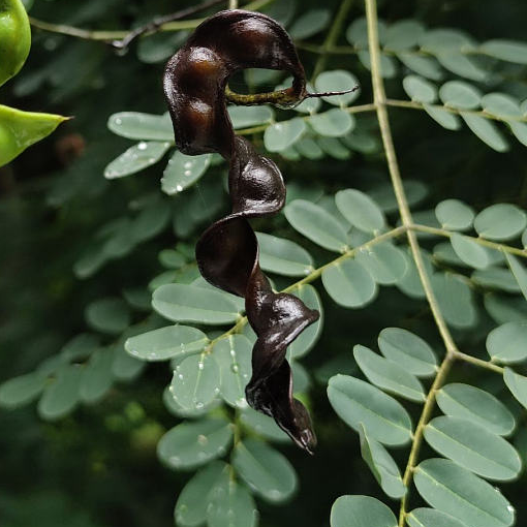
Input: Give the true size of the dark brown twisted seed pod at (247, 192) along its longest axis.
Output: 9.1 cm.
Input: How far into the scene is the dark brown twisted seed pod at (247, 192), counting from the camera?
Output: 23.5 cm.
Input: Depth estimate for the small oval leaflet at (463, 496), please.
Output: 24.8 cm.
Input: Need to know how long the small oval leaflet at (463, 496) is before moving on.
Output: 2.4 cm.
